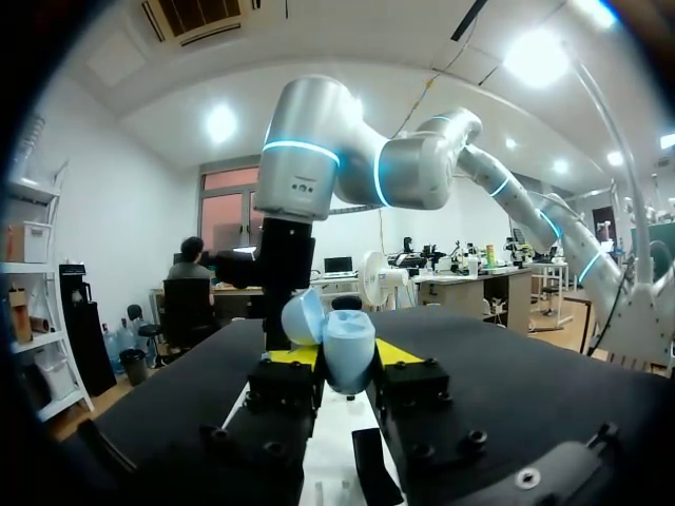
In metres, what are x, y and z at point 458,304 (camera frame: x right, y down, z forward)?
(0.785, 0.329, 1.412)

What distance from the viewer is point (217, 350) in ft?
1.22

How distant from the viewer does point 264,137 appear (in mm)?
2270

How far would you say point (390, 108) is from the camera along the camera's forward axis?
1.90m

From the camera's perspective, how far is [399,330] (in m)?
0.48

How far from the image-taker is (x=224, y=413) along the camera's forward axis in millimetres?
176

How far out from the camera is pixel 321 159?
0.730 feet

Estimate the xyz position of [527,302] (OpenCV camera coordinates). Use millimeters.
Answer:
(1596, 392, 1455)

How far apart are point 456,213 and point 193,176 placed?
3.95 metres

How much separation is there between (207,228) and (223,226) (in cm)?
27.4

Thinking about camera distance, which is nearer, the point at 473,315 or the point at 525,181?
the point at 473,315

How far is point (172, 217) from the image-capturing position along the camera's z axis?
2.27m

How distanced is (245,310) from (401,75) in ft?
8.82

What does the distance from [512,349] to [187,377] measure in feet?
1.73

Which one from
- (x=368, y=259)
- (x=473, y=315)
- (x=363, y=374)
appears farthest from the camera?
(x=473, y=315)

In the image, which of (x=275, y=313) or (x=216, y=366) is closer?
(x=275, y=313)

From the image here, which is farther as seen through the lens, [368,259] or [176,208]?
[176,208]

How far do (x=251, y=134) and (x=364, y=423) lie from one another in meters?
2.79

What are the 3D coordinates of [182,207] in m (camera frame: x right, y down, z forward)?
(-2.341, -0.720, 2.466)

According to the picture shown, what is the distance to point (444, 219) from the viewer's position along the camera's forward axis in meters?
2.84

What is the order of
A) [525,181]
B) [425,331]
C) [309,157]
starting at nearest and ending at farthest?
1. [309,157]
2. [425,331]
3. [525,181]

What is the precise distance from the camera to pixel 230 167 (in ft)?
8.73

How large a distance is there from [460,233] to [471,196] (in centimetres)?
65.0
